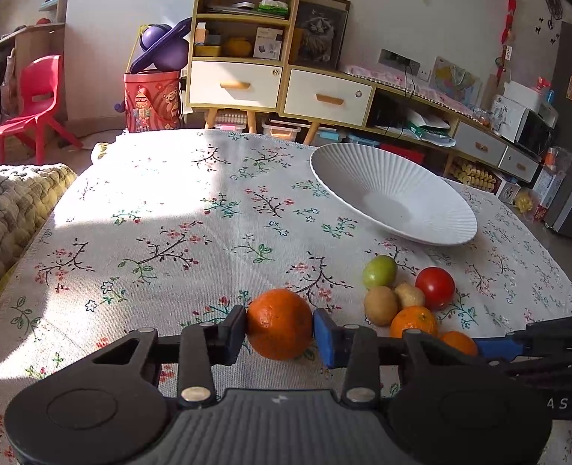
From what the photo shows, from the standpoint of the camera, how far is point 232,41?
982 millimetres

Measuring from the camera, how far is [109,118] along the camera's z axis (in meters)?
1.177

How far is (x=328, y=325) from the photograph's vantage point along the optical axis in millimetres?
114

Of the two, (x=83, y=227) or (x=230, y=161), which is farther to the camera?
(x=230, y=161)

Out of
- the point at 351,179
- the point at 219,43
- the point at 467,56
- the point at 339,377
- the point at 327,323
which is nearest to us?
the point at 327,323

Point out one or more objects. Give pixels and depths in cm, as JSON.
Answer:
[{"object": "tablecloth", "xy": [167, 224], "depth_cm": 23.1}]

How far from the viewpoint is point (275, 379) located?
145 mm

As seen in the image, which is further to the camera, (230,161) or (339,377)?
(230,161)

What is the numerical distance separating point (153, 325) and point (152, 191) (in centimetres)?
15.7

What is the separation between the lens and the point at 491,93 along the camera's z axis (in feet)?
4.282

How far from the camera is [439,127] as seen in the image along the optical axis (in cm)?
121.7

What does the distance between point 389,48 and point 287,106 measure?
27.77 inches

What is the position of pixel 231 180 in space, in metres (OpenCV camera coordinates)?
(-0.062, -0.060, 0.314)

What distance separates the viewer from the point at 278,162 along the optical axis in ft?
1.215

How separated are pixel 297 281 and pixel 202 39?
107.2 cm

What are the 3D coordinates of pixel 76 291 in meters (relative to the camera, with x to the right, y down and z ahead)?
(-0.147, 0.039, 0.153)

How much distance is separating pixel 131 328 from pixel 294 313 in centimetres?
10.3

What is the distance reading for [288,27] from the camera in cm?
89.0
